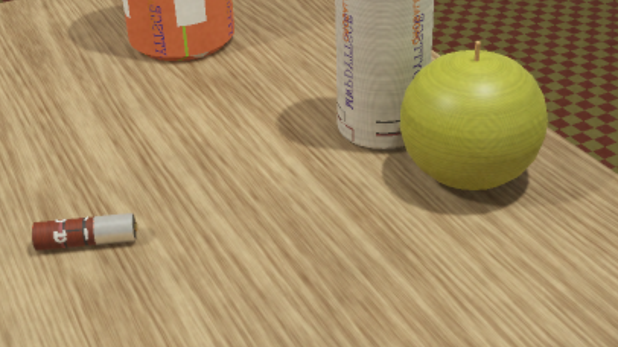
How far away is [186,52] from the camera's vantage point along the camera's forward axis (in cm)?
61.0

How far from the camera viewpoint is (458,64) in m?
0.455

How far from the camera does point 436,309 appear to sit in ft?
1.344

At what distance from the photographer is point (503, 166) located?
45.0 cm

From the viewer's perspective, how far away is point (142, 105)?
0.570m

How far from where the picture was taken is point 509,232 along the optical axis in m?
0.454

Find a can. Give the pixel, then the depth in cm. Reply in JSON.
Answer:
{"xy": [381, 11], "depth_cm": 46.4}
